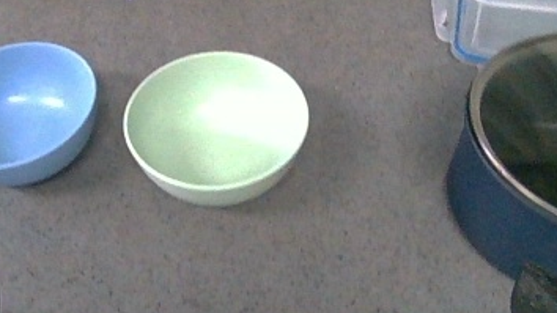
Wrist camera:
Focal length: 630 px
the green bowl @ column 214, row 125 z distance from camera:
507 millimetres
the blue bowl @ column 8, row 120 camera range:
525 millimetres
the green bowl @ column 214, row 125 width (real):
129 millimetres
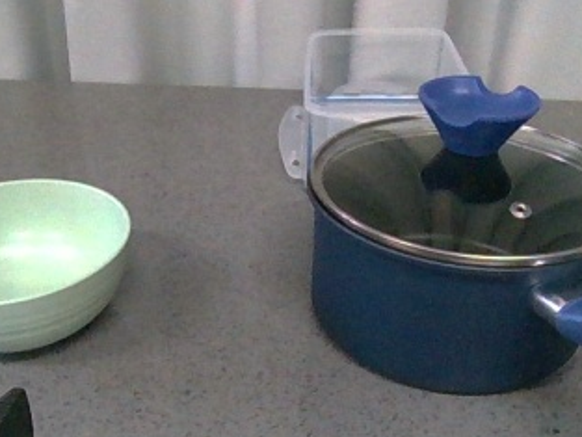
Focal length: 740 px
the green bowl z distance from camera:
460 millimetres
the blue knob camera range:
362 millimetres
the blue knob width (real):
48 millimetres
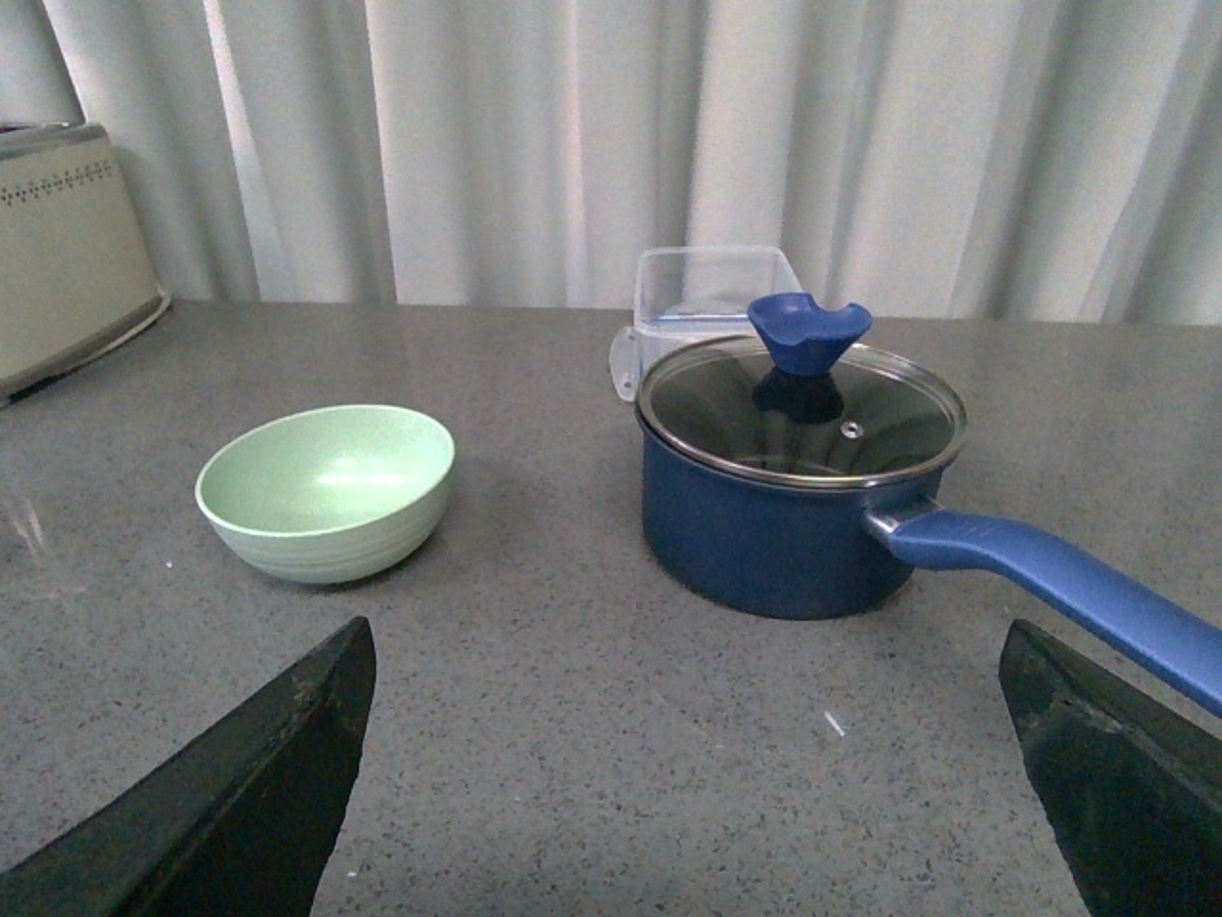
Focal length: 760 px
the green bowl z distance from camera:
459 millimetres
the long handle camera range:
234 millimetres
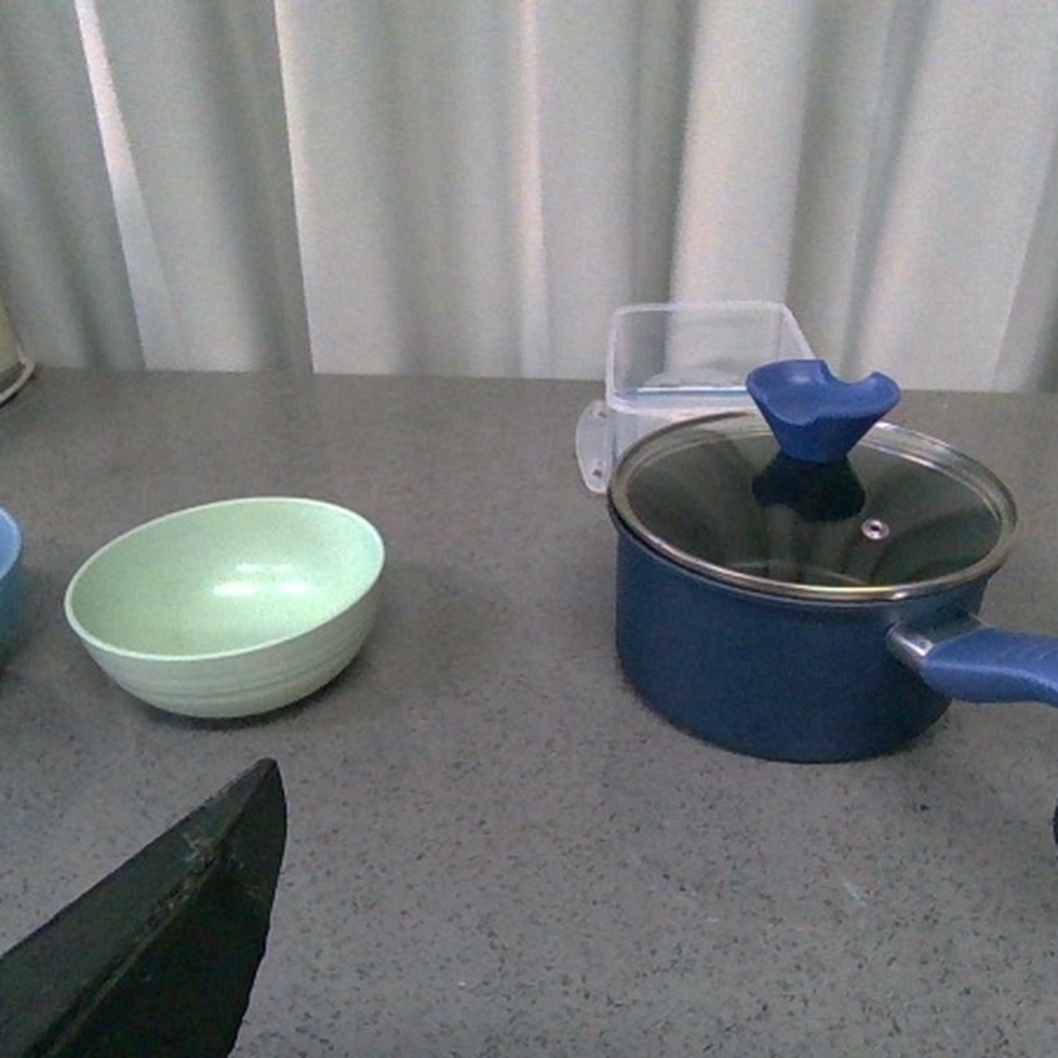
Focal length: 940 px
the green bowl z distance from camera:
457 millimetres
